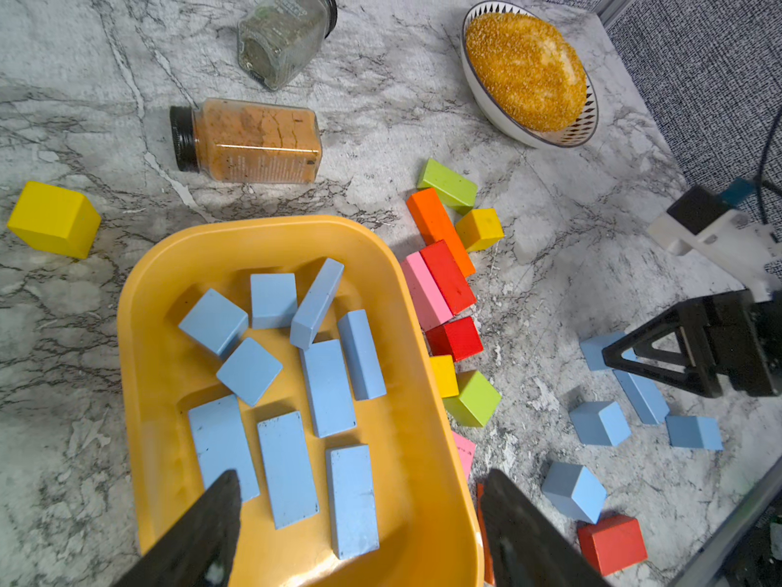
Q: Does the hand's line of travel pass the blue block at [221, 443] at a distance of 5 cm or less? True or false?
A: False
Q: How long is a straight line from the fingertips to the yellow tray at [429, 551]? Report lengths in cm. Just the number.
A: 16.7
Q: Is the arm lined up on the blue brick at [289, 475], give or take 4.6 cm? True or false?
A: False
Q: does the tool need to go right to center on the red block at [612, 541]
True or false?
A: True
Q: Along the approach direction, how far is the red block at [612, 541] past the fingertips? Report lengths in cm. Just the number.
A: 9.7
Q: Looking down the gripper's axis, how far ahead of the tips is the blue brick at [289, 475]? Report lengths in cm. Just the number.
A: 7.5
